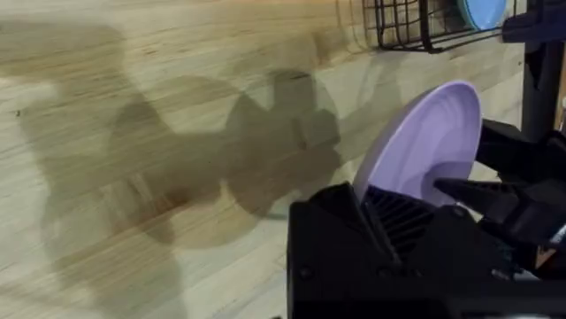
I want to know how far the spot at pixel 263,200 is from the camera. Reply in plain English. In this image, the depth of the spot at pixel 263,200 is roughly 38.9 cm.
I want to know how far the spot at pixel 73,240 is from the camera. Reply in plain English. In this image, the depth of the spot at pixel 73,240 is roughly 27.5 cm.
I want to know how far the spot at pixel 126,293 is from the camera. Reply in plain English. In this image, the depth of the spot at pixel 126,293 is roughly 30.8 cm.
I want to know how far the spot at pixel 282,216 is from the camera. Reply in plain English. In this image, the depth of the spot at pixel 282,216 is roughly 41.1 cm.
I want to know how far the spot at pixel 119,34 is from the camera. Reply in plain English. In this image, the depth of the spot at pixel 119,34 is roughly 27.3 cm.
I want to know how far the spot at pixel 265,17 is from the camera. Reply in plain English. In this image, the depth of the spot at pixel 265,17 is roughly 35.4 cm.
